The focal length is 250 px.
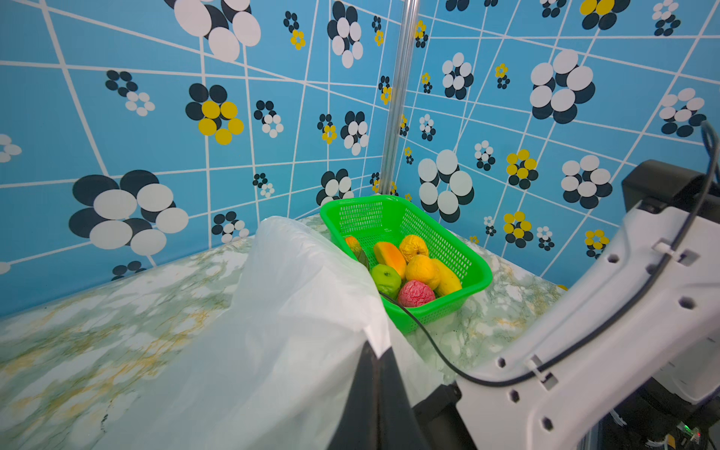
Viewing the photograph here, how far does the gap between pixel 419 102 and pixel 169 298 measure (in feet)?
2.667

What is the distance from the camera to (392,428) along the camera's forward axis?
0.197ft

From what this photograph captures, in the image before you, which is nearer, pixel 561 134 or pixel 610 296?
pixel 610 296

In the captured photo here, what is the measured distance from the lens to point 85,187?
425 millimetres

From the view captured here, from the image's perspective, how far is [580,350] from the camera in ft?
0.534

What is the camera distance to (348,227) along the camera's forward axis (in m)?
0.688

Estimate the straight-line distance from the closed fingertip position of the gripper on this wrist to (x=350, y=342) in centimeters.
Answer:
1.1

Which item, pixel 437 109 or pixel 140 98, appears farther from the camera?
pixel 437 109

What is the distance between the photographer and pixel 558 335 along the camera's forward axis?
0.565 feet

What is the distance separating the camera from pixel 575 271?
0.660 metres

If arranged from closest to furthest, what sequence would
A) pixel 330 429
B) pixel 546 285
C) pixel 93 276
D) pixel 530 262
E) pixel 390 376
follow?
pixel 390 376, pixel 330 429, pixel 93 276, pixel 546 285, pixel 530 262

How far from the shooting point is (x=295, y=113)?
0.650 meters

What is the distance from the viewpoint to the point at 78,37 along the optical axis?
14.40 inches

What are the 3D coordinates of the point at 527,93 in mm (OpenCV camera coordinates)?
(390, -275, 647)

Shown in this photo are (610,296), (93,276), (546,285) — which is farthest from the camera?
(546,285)

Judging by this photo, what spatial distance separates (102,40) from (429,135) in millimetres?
761

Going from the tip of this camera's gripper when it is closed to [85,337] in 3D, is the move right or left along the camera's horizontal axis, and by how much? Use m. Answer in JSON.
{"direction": "left", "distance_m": 0.433}

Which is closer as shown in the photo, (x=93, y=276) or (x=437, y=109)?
(x=93, y=276)

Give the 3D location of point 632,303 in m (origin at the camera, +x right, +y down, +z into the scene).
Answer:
(0.154, 0.054, 0.152)

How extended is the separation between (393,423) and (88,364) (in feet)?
1.686

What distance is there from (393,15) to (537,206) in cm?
66.7

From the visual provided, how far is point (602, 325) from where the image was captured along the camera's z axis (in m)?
0.160

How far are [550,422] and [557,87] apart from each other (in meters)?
0.681

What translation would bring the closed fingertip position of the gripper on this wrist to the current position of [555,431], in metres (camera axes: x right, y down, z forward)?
(0.109, 0.074, 0.057)

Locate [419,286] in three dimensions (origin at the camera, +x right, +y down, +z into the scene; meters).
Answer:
(0.084, 0.136, 0.474)

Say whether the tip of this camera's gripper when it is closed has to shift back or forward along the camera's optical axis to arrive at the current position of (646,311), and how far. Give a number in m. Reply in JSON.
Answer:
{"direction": "forward", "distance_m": 0.056}

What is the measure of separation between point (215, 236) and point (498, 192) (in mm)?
770
